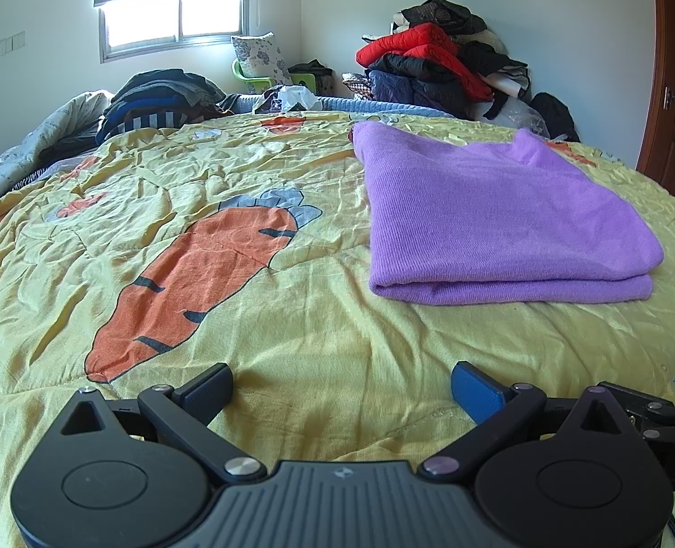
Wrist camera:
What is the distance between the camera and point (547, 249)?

19.0 centimeters.

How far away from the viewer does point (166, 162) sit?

41.7 centimeters.

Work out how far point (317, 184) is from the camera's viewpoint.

32.7 centimeters.

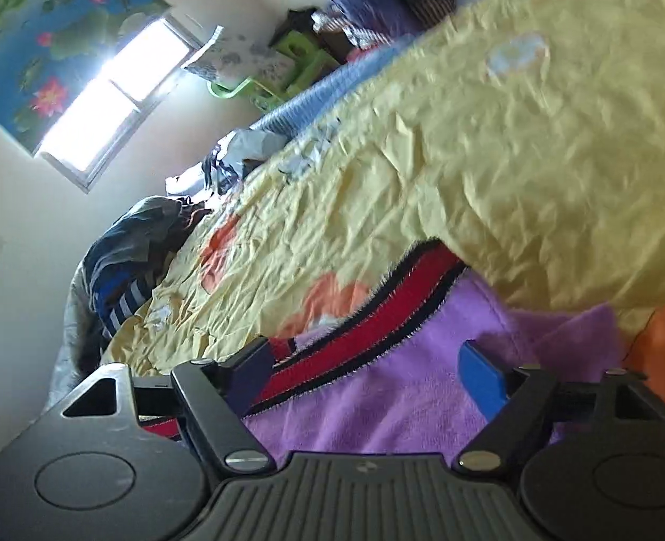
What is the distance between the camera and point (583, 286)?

14.0 centimeters.

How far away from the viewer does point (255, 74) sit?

181.0 centimeters.

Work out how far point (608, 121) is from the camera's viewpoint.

16.5 centimeters.

